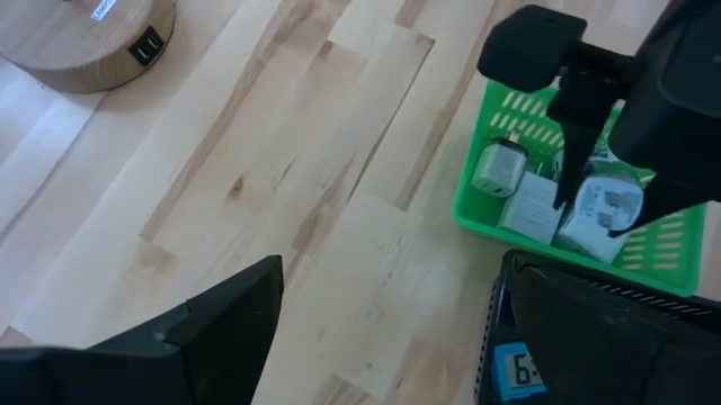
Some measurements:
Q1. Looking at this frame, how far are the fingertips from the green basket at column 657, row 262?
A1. I estimate 22.7 cm.

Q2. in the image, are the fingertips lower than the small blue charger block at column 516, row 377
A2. No.

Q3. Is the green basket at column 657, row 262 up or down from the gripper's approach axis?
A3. It's down.

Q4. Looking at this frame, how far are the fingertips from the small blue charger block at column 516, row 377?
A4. I estimate 18.7 cm.

